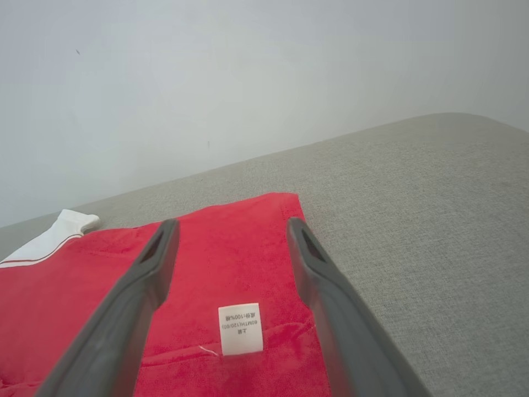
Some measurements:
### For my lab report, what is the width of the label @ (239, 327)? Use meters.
0.025 meters

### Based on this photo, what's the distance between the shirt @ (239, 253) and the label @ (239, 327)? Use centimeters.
7.9 centimeters

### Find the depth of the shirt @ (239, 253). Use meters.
0.231 meters

